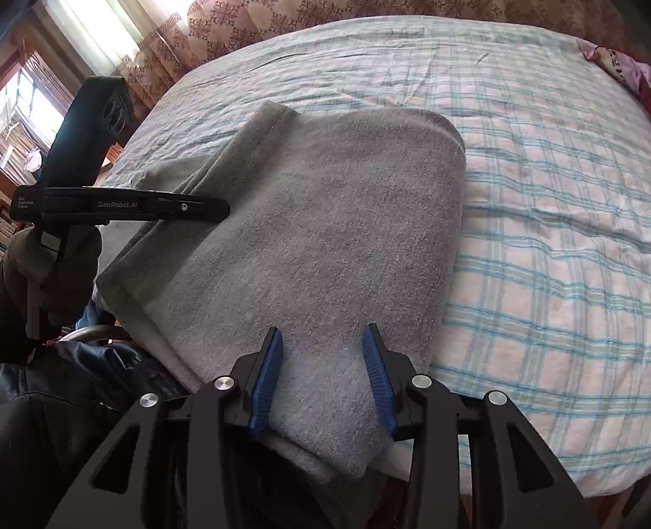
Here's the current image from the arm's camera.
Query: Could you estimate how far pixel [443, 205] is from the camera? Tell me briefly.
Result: It's roughly 13.9 centimeters from the lens.
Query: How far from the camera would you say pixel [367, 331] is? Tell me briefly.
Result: 11.2 centimeters, roughly.
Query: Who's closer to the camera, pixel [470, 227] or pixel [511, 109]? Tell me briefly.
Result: Pixel [470, 227] is closer to the camera.
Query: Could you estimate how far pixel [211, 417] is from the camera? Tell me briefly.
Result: Pixel [211, 417] sits about 5.9 centimeters away.
